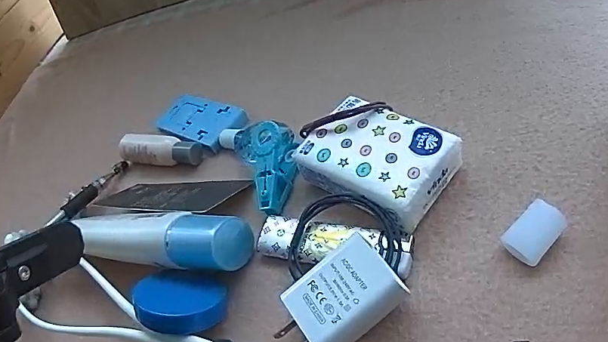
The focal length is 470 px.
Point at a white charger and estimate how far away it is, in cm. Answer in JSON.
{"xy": [343, 305], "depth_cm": 19.7}
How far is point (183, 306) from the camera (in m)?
0.21
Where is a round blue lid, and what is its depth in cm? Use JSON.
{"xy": [180, 302], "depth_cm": 21.4}
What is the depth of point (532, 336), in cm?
19.7
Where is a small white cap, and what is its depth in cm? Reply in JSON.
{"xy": [533, 231], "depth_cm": 21.2}
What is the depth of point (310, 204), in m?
0.24
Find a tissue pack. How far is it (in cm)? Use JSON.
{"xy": [378, 159], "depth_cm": 23.1}
